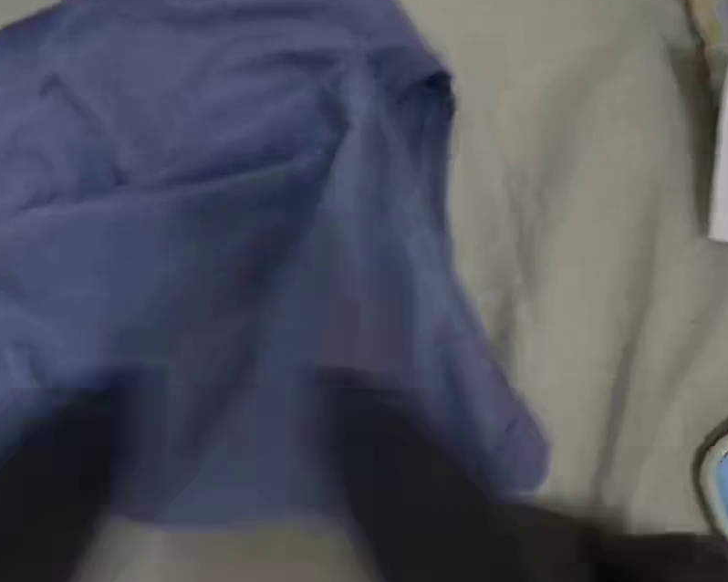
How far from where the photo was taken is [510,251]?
0.630 ft

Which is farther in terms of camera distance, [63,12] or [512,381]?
[63,12]

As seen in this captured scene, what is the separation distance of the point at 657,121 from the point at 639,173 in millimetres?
25

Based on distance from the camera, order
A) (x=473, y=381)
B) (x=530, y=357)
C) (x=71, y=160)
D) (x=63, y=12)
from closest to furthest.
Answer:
(x=473, y=381) < (x=530, y=357) < (x=71, y=160) < (x=63, y=12)

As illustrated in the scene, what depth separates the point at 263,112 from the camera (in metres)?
0.198

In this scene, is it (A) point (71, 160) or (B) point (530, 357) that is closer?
(B) point (530, 357)

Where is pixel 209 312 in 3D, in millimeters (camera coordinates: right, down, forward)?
(-54, 9, 180)

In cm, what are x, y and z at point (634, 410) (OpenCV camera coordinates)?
(9.4, 4.5, 16.8)

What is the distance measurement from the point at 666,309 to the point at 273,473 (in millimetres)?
144

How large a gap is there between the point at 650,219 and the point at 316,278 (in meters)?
0.127

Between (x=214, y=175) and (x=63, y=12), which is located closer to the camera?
(x=214, y=175)

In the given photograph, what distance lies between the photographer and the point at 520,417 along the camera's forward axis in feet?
0.541

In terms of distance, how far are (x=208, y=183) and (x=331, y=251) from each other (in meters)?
0.059

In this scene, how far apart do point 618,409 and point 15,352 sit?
0.235 m

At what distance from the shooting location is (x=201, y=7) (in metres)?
0.253

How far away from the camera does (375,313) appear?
16.9 centimetres

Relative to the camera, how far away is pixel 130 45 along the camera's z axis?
0.258 m

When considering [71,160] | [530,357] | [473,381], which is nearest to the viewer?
[473,381]

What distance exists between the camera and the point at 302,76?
0.200 m

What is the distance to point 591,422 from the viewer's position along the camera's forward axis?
17.1 centimetres

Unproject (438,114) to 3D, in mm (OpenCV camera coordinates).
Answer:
(32, -70, 203)

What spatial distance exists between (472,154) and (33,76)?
0.286 meters

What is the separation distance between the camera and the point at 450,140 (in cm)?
20.5
